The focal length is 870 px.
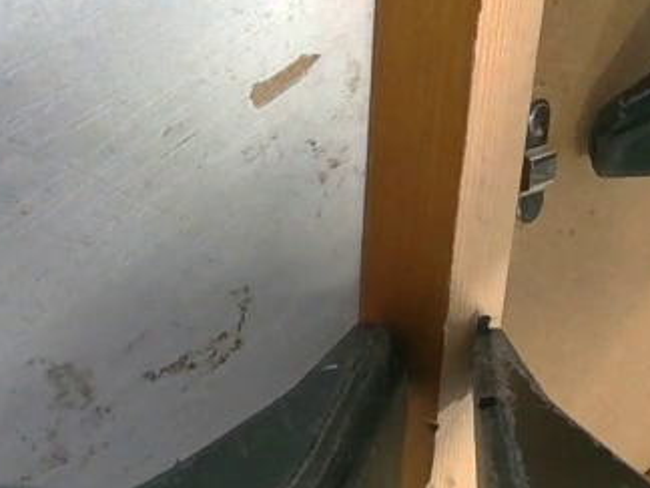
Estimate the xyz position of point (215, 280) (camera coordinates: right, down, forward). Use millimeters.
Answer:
(-15, 5, 130)

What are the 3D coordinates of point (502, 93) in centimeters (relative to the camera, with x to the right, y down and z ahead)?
(2.6, -2.2, 12.6)

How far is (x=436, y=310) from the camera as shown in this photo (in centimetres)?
13.8

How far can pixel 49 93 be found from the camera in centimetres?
10.4

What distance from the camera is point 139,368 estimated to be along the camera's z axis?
0.127 meters

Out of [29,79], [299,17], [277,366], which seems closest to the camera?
[29,79]

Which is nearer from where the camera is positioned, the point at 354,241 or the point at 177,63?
the point at 177,63

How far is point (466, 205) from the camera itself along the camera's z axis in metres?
0.129

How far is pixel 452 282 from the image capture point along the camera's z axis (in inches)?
5.29

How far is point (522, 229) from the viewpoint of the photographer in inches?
6.29

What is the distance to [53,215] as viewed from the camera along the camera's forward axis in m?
0.110

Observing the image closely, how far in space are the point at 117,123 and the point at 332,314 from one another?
54 mm

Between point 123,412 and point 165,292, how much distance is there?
0.73 inches

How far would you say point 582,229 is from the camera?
0.573ft

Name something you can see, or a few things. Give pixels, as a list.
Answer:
- small metal clip (536, 161)

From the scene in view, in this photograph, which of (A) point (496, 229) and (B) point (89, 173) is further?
(A) point (496, 229)

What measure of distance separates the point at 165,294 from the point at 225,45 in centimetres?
3.5
